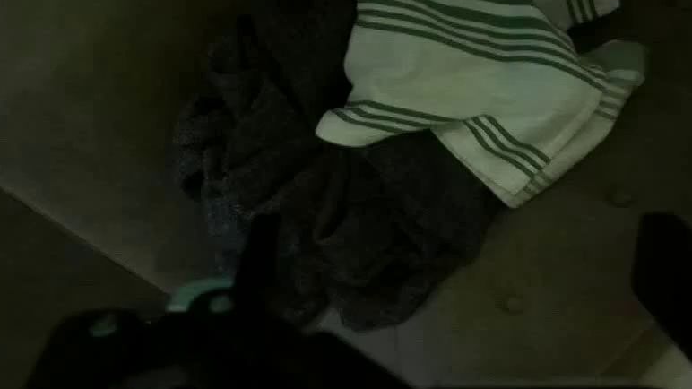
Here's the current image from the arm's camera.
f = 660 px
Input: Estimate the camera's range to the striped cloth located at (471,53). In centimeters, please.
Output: 66.3 cm
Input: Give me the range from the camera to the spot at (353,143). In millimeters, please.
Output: 653 mm
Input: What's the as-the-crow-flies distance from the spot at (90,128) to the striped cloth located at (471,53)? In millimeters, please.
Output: 416 mm
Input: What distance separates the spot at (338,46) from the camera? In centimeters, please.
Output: 64.6 cm
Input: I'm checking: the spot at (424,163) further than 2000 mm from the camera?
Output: no
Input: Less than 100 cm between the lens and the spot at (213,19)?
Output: yes
